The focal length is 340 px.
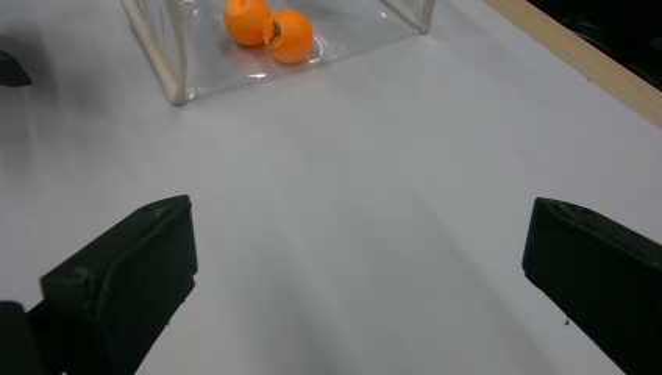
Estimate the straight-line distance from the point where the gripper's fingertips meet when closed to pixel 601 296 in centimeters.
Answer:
6.5

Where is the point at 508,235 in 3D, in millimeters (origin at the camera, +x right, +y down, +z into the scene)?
(116, 31, 220)

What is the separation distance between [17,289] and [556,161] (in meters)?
0.353

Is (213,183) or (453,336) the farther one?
(213,183)

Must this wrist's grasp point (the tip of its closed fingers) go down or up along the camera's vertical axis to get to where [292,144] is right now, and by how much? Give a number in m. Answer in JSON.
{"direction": "up", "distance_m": 0.039}

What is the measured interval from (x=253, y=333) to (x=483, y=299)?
131 millimetres

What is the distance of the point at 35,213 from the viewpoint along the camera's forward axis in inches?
7.79

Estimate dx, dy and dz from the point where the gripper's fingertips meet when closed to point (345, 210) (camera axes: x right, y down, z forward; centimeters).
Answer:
(0.1, 0.6, 10.6)

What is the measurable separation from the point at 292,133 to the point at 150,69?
131 millimetres

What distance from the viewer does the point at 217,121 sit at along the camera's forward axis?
0.816 ft

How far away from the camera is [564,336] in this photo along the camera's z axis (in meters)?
0.188

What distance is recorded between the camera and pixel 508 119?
0.908 ft

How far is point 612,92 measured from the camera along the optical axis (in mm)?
339

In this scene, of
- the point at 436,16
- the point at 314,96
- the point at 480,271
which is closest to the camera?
the point at 480,271

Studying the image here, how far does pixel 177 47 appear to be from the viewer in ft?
0.708

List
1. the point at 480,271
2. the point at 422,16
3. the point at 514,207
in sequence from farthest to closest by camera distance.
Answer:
the point at 422,16 → the point at 514,207 → the point at 480,271

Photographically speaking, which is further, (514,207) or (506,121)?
(506,121)

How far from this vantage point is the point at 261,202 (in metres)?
0.216

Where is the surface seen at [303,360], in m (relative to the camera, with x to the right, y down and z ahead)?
(-0.013, 0.087, 0.171)

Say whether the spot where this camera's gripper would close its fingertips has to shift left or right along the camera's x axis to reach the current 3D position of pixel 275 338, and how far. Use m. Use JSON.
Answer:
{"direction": "left", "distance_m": 0.037}

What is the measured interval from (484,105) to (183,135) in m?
0.240

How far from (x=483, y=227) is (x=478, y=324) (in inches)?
2.46

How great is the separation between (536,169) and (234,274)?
225 millimetres

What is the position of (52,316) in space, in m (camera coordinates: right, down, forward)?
(-0.044, 0.021, 0.054)

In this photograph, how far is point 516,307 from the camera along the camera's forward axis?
0.195 m

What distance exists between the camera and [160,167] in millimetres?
222
